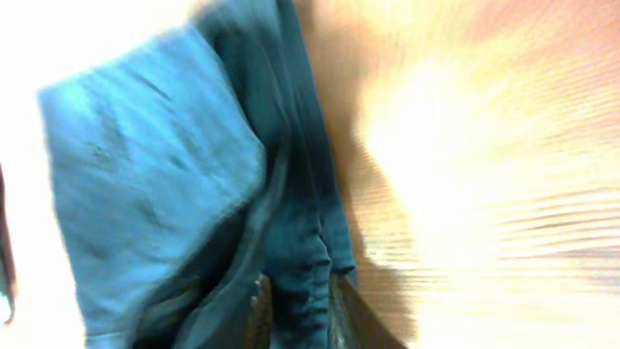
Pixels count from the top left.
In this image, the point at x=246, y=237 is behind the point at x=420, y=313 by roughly 4.0 cm.
